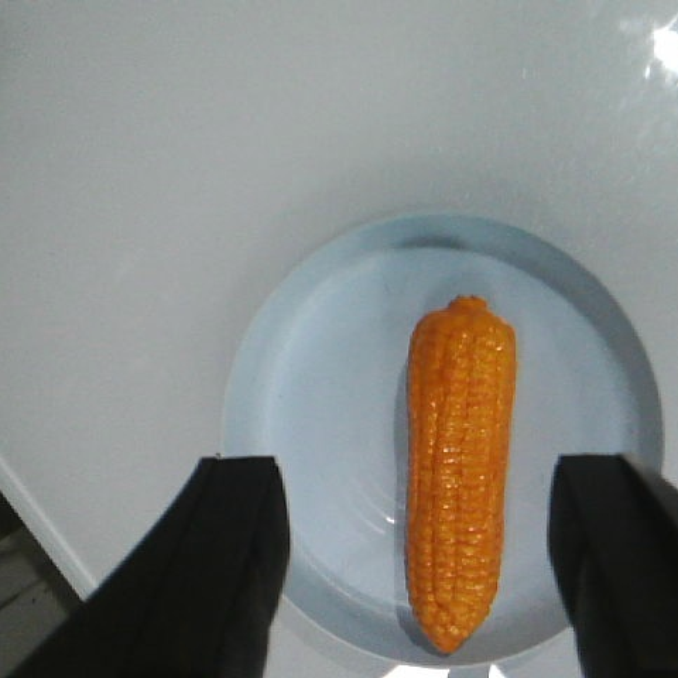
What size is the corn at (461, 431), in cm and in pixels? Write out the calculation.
Actual size ≈ 13.5 cm
Edge pixels: (458, 646), (463, 297)
Apparent size = sqrt((463 - 458)^2 + (646 - 297)^2) = 349 px
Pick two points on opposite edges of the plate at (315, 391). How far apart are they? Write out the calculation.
Actual size ≈ 18.7 cm
Edge pixels: (320, 624), (545, 242)
Apparent size = sqrt((545 - 320)^2 + (624 - 242)^2) = 443 px
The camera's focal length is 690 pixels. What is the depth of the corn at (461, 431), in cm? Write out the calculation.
Distance = focal length * actual size / apparent size = 690 * 13.5 / 349 = 26.7 cm
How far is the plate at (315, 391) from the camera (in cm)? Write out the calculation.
Distance = focal length * actual size / apparent size = 690 * 18.7 / 443 = 29.1 cm
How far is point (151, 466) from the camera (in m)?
0.321
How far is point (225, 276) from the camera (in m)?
0.324
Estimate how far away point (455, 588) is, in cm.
26.3
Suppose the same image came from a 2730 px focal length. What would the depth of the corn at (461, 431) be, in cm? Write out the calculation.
Distance = focal length * actual size / apparent size = 2730 * 13.5 / 349 = 105.6 cm
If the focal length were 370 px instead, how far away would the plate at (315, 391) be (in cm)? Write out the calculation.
Distance = focal length * actual size / apparent size = 370 * 18.7 / 443 = 15.6 cm
